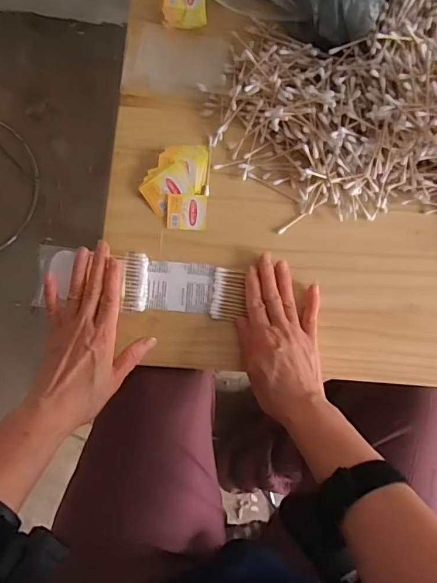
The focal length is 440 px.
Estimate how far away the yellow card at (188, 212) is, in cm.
49.4
